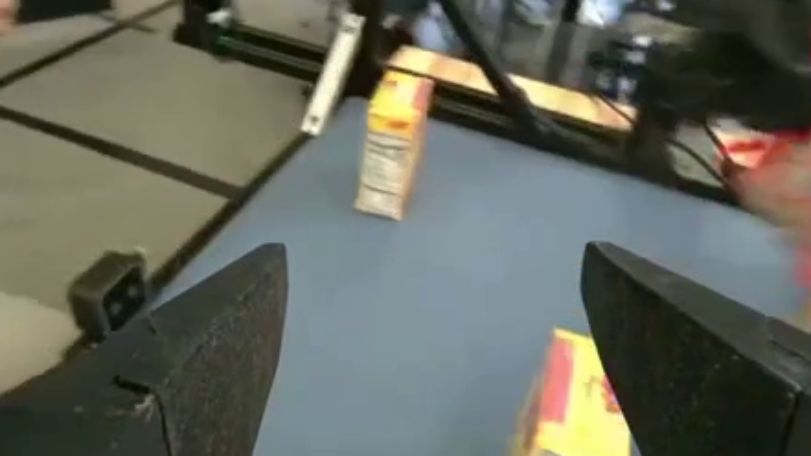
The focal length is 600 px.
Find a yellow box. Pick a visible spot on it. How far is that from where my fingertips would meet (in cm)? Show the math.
Where the fingertips would meet: at (452, 271), depth: about 10.9 cm
Yellow box: at (399, 105), depth: about 52.0 cm
Forward = object depth - fingertip depth = 52.0 - 10.9 = 41.1 cm
Right of the fingertips: about -0.6 cm
Down from the fingertips: about -7.5 cm
Total distance = sqrt(forward^2 + right^2 + down^2) = sqrt(41.1^2 + (-0.6)^2 + (-7.5)^2) = 41.8 cm
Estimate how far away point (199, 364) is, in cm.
6.6
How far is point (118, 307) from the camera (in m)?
0.419
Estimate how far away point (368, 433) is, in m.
0.402
